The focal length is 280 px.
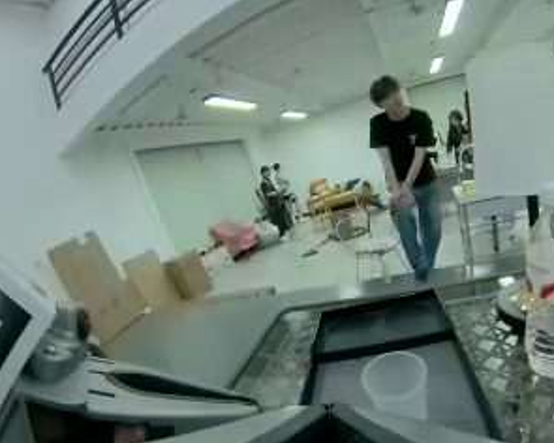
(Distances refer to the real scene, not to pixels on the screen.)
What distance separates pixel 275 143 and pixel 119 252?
3.68 meters

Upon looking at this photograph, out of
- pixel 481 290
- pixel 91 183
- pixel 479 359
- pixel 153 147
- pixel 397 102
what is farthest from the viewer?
pixel 153 147

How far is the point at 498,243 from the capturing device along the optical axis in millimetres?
1726

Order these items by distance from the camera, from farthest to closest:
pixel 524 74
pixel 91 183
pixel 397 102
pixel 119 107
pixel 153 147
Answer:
pixel 153 147 → pixel 91 183 → pixel 119 107 → pixel 397 102 → pixel 524 74

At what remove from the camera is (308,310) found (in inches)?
24.76

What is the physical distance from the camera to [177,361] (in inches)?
87.61

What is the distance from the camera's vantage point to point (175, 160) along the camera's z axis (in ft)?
16.65

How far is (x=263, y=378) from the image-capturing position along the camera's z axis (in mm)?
451

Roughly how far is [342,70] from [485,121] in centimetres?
480.8

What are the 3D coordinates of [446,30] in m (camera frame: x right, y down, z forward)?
(2.076, -2.610, 3.058)

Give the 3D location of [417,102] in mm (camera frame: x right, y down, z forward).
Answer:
(2737, -2505, 5196)

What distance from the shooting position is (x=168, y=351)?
8.018 feet

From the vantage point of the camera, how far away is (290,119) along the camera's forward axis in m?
5.87

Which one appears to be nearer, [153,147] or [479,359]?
[479,359]

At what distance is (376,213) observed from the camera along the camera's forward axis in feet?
14.26

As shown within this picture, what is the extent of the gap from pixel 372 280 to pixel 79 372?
7.481ft

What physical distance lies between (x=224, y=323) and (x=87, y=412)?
2.68 metres

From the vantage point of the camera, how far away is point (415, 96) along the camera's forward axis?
5.21 metres

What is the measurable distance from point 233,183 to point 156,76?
3453 mm

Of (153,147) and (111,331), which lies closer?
(111,331)

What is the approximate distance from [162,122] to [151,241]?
192.4 centimetres

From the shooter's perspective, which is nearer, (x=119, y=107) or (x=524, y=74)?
(x=524, y=74)

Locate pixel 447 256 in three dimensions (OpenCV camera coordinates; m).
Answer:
(1.584, 0.290, 2.331)
